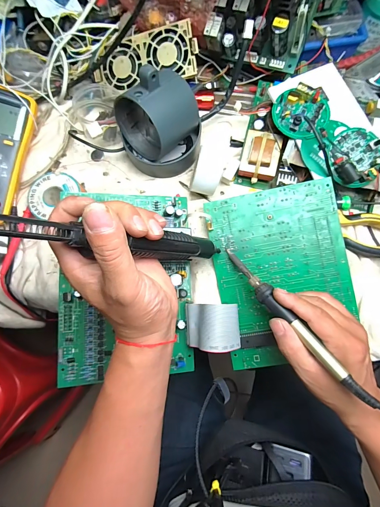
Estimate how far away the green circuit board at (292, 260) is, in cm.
33.9
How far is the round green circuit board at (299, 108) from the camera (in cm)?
34.4
